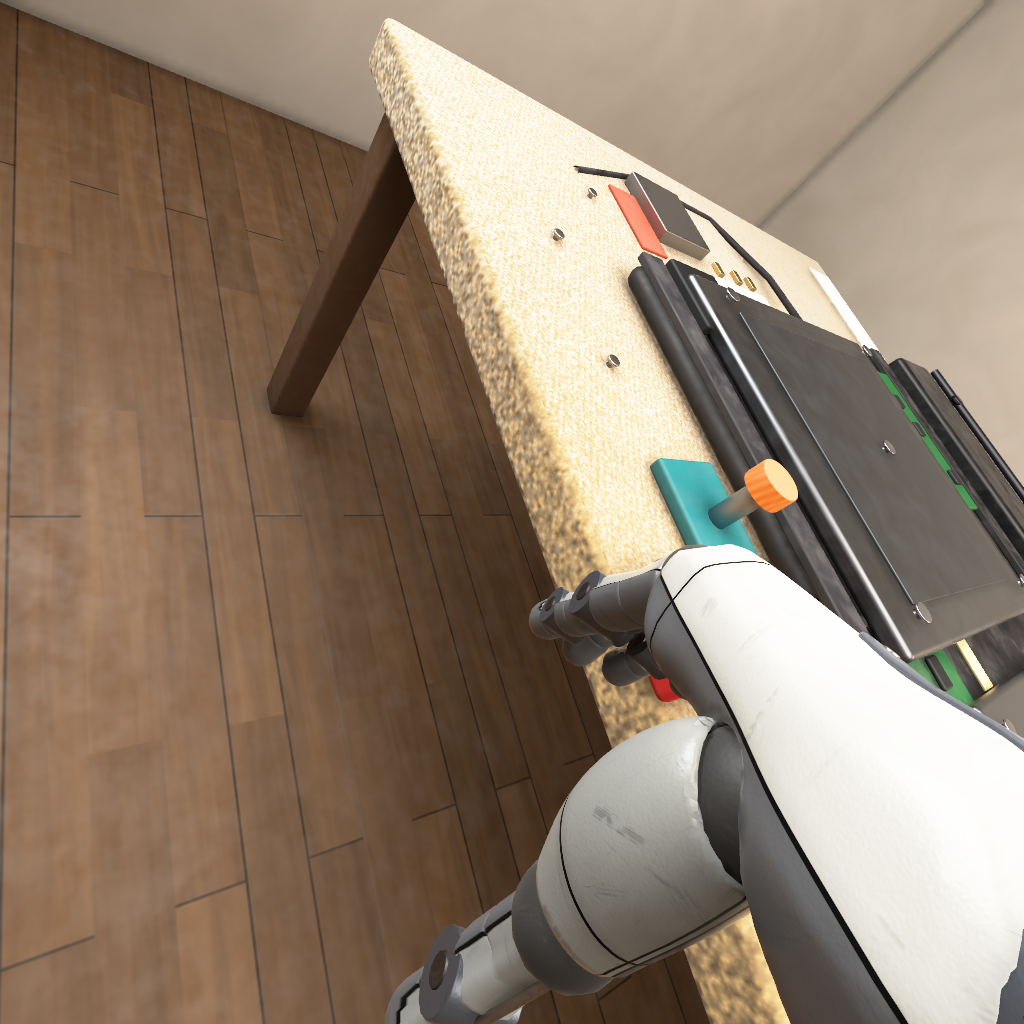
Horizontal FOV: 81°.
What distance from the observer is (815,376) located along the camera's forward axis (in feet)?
2.693

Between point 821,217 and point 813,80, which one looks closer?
point 813,80

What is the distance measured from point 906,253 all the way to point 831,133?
63.0 cm

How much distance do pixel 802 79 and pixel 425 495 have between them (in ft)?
7.414

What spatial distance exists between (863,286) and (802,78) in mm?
844

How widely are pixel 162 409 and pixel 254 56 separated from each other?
121.0 cm

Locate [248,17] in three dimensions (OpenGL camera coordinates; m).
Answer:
(-0.705, 1.324, -1.594)

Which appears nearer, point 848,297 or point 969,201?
point 969,201

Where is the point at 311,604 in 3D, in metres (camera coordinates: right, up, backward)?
(-0.376, -0.174, -1.117)

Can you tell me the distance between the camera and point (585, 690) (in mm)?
1385

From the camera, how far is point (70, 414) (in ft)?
3.420

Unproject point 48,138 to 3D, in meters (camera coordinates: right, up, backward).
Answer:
(-1.016, 0.819, -1.306)

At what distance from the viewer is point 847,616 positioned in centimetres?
57.3

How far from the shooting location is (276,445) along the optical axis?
49.02 inches

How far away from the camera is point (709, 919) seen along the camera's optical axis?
0.088 metres

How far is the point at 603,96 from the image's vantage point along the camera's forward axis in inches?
82.49

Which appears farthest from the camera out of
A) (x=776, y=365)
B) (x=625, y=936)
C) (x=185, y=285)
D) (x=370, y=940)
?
(x=185, y=285)

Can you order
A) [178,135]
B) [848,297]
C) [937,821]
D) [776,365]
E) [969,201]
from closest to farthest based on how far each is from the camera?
[937,821], [776,365], [178,135], [969,201], [848,297]

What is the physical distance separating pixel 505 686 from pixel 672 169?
7.417 ft

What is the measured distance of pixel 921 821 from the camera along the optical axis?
6.3 centimetres

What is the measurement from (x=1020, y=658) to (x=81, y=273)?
5.713 ft

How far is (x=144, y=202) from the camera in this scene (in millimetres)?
1367

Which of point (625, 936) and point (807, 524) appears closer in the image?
point (625, 936)
